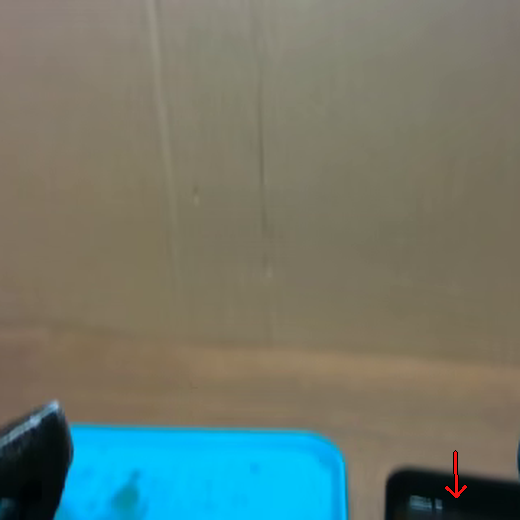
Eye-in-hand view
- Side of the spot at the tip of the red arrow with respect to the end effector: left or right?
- Right
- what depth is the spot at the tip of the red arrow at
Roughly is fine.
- 0.44 meters
